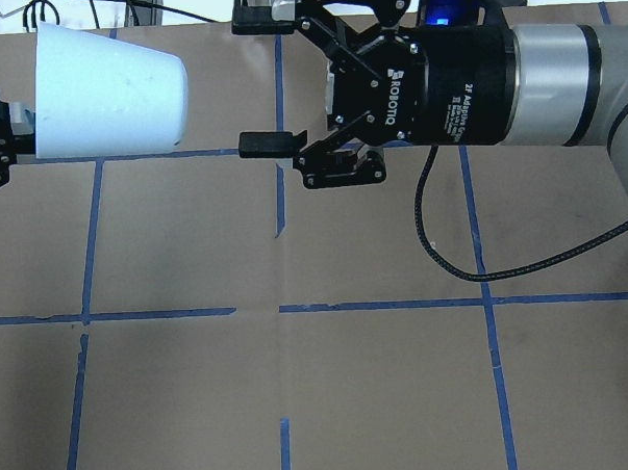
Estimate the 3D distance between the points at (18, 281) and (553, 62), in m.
0.696
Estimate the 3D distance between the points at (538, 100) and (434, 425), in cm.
44.9
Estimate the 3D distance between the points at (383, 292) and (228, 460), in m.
0.275
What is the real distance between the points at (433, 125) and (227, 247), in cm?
49.6
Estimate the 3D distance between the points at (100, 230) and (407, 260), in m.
0.395
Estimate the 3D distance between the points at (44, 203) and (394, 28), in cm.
64.8
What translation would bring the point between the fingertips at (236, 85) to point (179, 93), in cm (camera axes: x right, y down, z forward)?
-3.1, 2.2, -5.4
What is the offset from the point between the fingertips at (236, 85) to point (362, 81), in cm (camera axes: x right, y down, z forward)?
7.9, 0.6, -2.7
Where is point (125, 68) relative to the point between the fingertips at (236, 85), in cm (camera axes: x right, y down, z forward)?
-6.1, 1.0, -6.2
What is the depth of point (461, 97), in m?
0.442
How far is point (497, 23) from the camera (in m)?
0.450
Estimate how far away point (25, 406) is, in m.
0.853
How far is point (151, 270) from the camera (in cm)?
91.4
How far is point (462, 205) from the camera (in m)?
0.934
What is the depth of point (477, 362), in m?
0.841
